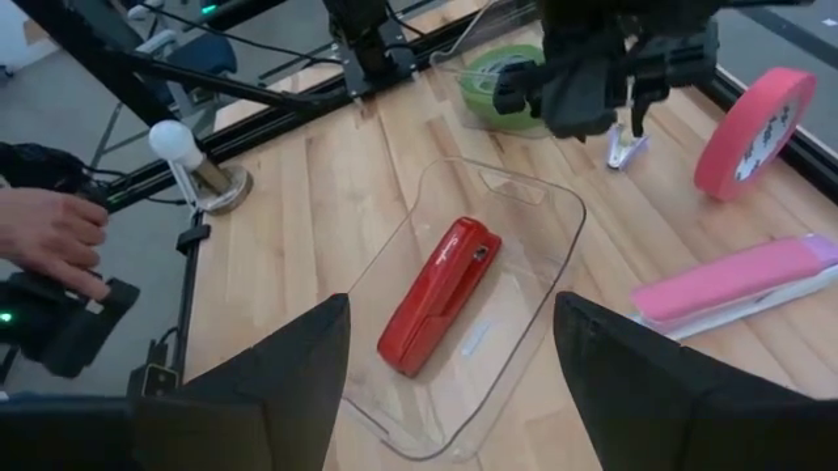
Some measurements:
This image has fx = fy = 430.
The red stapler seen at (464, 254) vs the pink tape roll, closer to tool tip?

the red stapler

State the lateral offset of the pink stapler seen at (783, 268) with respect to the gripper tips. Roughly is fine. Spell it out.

twenty-seven centimetres right

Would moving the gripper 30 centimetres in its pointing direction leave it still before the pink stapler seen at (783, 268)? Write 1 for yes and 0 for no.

0

